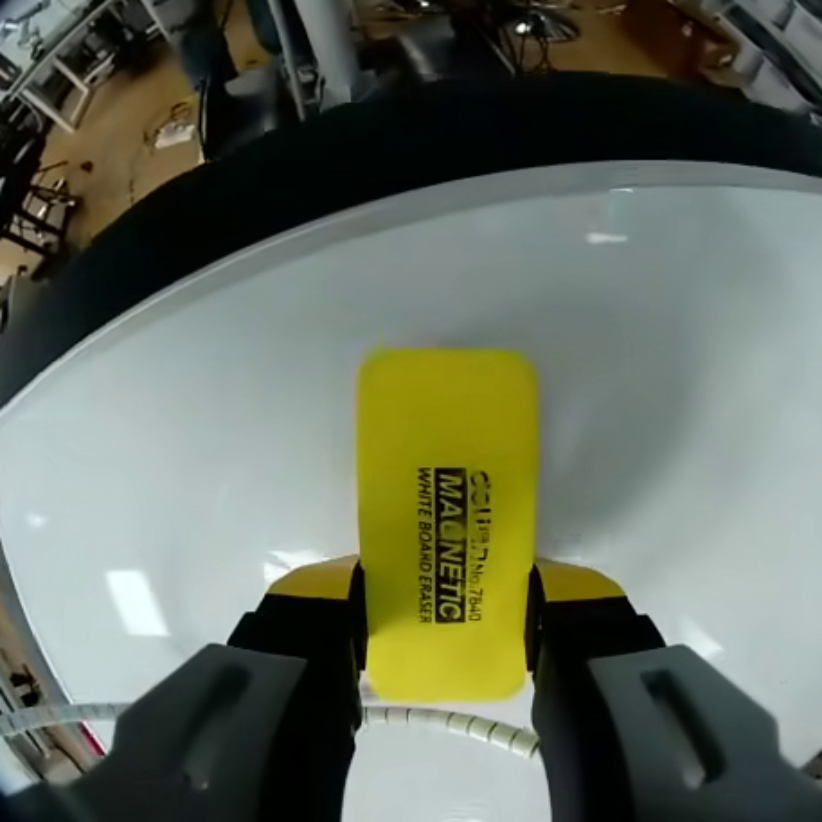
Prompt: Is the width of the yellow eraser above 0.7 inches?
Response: yes

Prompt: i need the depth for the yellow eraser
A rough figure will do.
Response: 4 inches

